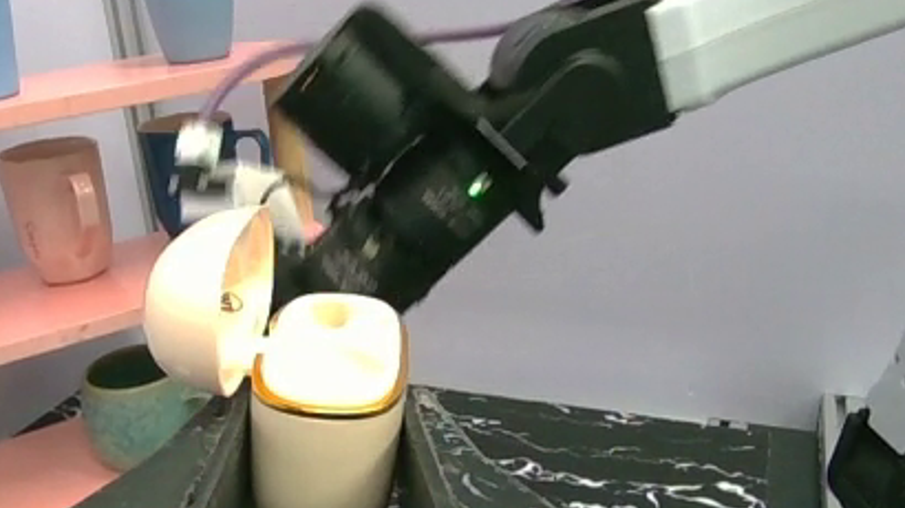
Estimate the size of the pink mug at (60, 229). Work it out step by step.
Real size ≈ 12.0 cm
Edge pixels: (43, 139), (71, 282)
Size in pixels = √((71 - 43)² + (282 - 139)²) = 146 px
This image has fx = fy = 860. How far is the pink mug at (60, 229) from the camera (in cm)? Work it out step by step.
Depth = focal length · real size / size in pixels = 860 · 12.0 / 146 = 70.7 cm
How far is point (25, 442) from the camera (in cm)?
82.4
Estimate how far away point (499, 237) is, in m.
0.88
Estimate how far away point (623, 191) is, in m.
0.81
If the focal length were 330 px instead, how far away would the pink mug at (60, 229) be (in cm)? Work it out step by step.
Depth = focal length · real size / size in pixels = 330 · 12.0 / 146 = 27.1 cm
